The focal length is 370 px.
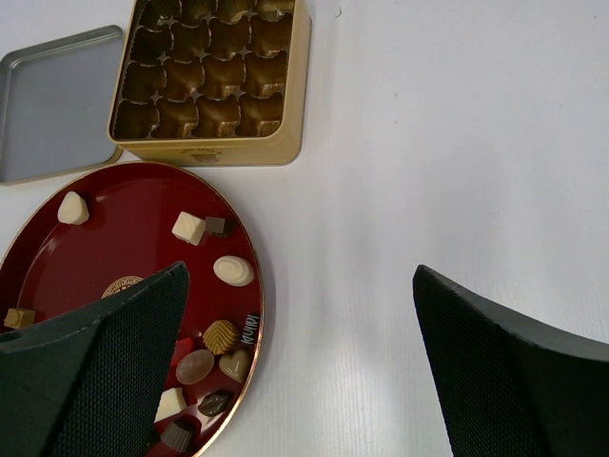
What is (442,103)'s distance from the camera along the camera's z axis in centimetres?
34.9

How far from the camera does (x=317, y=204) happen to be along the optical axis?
354 millimetres

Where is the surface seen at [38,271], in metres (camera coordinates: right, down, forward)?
(-0.293, 0.048, 0.404)

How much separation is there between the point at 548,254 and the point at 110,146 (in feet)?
1.486

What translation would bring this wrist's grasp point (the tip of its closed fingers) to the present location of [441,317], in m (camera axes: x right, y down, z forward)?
(0.046, 0.011, -0.030)

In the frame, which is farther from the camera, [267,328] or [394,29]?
[394,29]

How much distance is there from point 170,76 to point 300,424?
354mm

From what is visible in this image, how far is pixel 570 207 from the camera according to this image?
1.000 feet

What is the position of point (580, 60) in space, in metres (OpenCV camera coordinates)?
(0.246, -0.150, 0.330)

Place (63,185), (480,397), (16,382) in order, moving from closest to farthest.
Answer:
(16,382), (480,397), (63,185)

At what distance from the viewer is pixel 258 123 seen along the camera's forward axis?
0.372 metres

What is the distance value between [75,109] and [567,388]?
53.6 cm

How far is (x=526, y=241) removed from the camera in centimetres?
30.6

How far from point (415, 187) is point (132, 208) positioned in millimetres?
290

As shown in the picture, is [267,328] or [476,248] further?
[267,328]

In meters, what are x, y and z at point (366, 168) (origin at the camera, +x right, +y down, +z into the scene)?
(0.057, -0.056, 0.351)

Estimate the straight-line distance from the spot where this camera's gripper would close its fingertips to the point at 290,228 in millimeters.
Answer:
206

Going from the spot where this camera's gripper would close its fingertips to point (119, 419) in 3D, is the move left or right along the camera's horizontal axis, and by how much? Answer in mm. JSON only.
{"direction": "left", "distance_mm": 46}

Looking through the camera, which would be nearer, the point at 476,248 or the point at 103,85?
the point at 476,248

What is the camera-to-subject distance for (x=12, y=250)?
1.284 ft

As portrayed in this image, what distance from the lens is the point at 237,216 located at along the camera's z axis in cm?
34.1

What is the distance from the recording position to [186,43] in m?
0.387

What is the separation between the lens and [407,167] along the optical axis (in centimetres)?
34.3

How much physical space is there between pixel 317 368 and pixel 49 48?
0.521 metres

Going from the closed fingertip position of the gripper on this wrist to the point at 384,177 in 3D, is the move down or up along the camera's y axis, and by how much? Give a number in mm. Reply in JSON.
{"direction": "up", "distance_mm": 65}

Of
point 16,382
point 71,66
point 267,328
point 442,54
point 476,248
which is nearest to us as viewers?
point 16,382

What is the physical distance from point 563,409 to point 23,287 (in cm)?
49.1
